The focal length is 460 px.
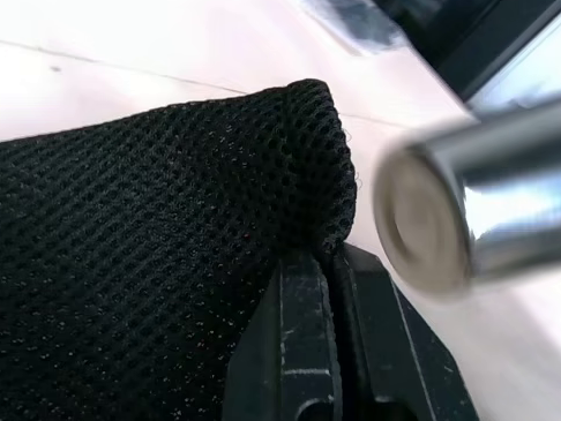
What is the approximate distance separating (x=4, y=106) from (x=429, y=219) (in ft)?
0.55

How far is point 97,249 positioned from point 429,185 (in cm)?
7.7

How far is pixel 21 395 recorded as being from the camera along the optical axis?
86 mm

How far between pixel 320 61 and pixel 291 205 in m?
0.38

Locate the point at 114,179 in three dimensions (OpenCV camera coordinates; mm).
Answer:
(-41, -8, 113)

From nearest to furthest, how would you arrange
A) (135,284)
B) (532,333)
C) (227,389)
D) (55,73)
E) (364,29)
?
1. (227,389)
2. (135,284)
3. (55,73)
4. (532,333)
5. (364,29)

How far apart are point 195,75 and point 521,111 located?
212 millimetres

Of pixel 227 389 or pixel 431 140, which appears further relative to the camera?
pixel 431 140

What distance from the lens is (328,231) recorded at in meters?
0.10

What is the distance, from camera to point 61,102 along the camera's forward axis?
20.1 cm

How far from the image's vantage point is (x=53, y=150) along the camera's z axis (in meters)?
0.12

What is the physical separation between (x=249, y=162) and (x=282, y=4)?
1.435ft

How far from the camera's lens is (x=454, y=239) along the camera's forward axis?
104 mm

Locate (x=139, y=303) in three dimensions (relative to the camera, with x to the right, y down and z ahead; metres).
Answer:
(-0.030, 0.020, 0.096)

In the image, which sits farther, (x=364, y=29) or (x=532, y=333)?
(x=364, y=29)

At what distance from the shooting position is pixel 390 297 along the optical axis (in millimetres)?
72

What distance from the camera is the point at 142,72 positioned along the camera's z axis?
0.26m

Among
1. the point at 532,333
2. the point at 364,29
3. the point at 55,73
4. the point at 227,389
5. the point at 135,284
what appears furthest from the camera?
the point at 364,29

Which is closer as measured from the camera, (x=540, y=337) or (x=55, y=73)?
(x=55, y=73)

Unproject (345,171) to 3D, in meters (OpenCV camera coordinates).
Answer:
(0.015, -0.009, 0.104)

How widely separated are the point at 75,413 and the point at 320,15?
1.747 ft

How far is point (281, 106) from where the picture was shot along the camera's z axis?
0.371 ft

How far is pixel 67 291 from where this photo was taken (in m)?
0.10
